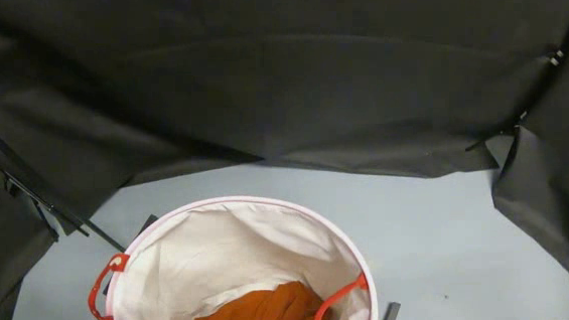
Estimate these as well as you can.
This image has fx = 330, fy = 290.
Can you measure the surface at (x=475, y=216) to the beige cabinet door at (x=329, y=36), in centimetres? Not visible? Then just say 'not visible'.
not visible

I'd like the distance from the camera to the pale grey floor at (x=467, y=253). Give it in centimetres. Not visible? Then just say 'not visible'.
The camera is 98.8 cm from the pale grey floor at (x=467, y=253).

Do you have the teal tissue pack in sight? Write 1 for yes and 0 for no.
0

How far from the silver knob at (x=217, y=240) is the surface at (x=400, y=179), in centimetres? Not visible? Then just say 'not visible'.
not visible

